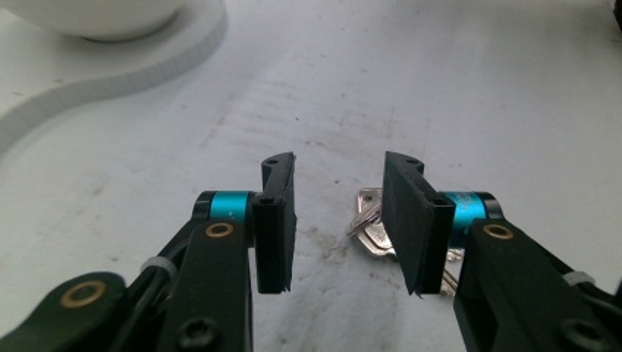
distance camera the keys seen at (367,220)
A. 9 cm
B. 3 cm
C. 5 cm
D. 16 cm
D. 16 cm
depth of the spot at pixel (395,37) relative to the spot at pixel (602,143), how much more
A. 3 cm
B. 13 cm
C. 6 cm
C. 6 cm
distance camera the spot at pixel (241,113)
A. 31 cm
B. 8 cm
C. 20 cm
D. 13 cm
C. 20 cm
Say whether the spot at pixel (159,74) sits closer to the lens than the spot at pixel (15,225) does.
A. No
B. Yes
A. No
